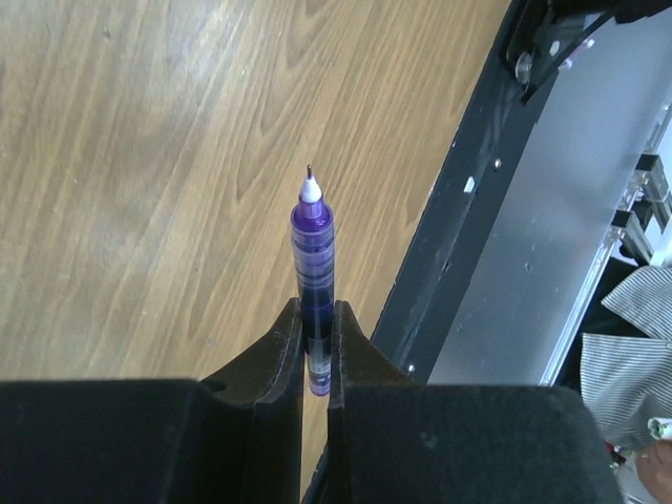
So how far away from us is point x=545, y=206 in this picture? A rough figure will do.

22 inches

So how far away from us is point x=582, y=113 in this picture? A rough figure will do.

21 inches

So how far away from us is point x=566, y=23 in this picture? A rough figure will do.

17 inches

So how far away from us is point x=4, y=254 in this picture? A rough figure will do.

8 inches

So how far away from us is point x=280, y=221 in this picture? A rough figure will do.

12 inches

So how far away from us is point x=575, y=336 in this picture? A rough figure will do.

31 inches

